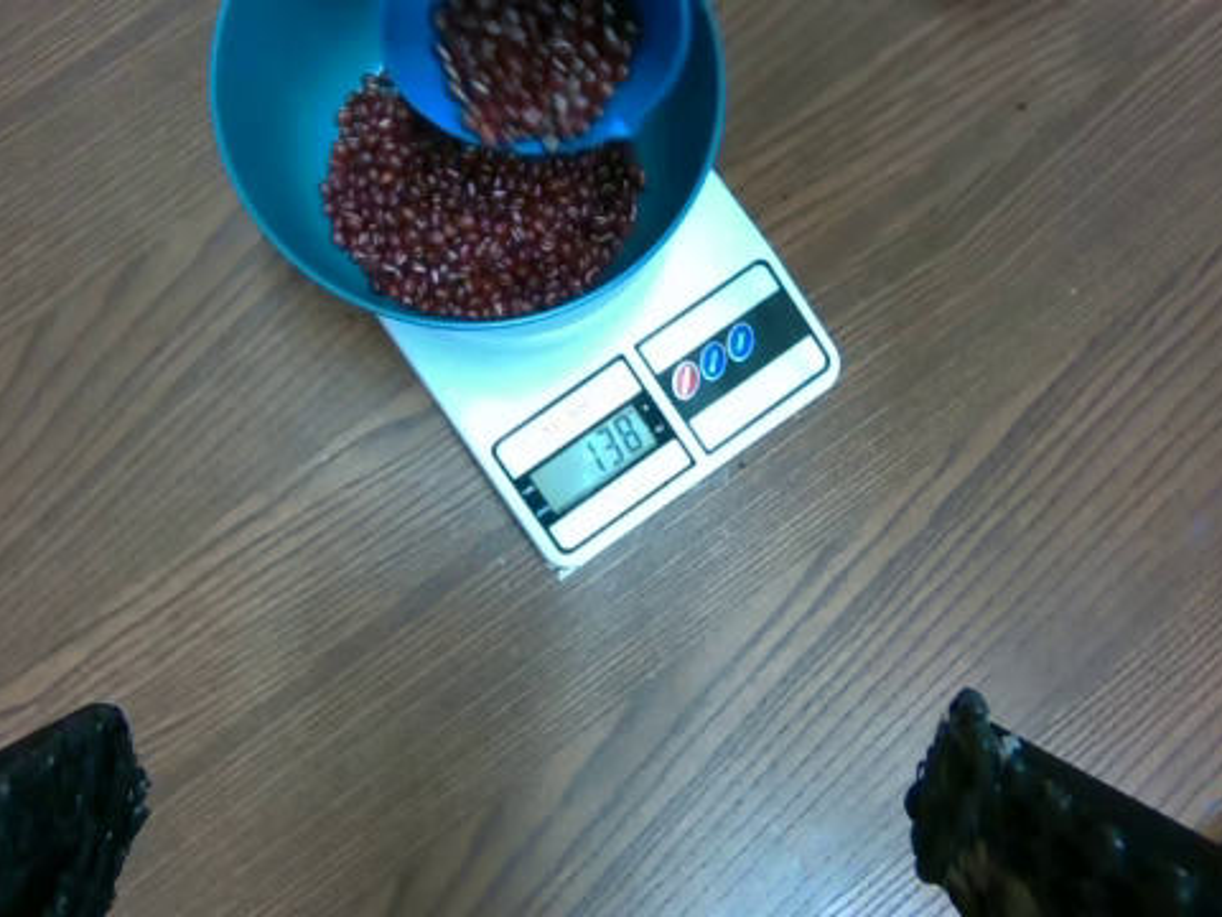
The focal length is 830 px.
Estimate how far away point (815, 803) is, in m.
0.35
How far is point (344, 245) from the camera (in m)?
0.32
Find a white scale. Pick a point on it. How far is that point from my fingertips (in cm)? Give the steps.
Where the fingertips would meet: at (537, 753), depth: about 9.5 cm
White scale: at (607, 403), depth: about 34.5 cm
Ahead = object depth - fingertip depth = 34.5 - 9.5 = 25.0 cm
Right of the fingertips: about 2.6 cm
Down from the fingertips: about -5.7 cm
Total distance = sqrt(ahead^2 + right^2 + down^2) = sqrt(25.0^2 + 2.6^2 + (-5.7)^2) = 25.8 cm
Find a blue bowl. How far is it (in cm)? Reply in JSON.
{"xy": [296, 47], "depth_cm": 30.2}
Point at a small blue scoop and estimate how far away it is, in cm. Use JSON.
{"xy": [647, 80], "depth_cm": 25.6}
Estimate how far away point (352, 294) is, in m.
0.27
